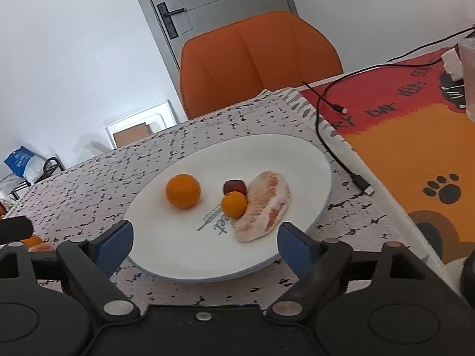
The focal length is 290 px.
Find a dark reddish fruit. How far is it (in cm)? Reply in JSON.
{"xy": [230, 187], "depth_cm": 28.5}
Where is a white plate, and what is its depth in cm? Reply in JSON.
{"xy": [177, 245], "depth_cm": 26.4}
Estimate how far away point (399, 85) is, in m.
0.41
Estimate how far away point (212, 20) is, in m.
1.58
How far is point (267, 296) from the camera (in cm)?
18.7
